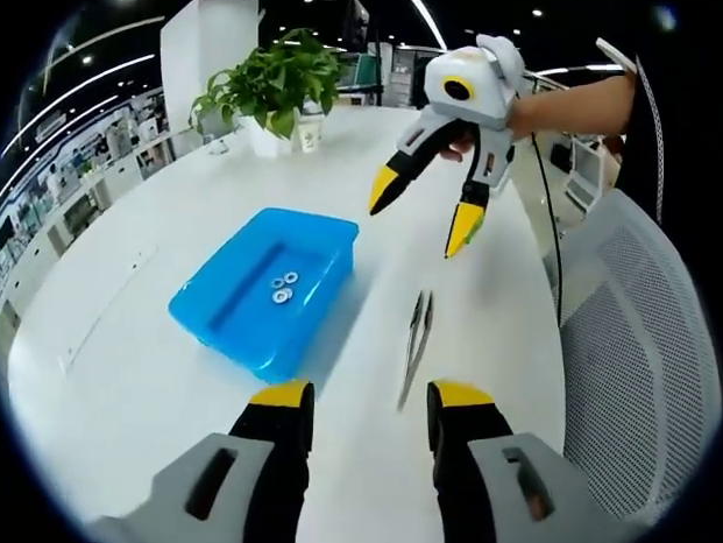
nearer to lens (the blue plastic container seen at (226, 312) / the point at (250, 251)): the blue plastic container seen at (226, 312)
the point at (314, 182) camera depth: 440mm
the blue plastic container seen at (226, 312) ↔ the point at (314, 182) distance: 307mm
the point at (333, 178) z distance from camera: 451mm
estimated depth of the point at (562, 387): 157mm
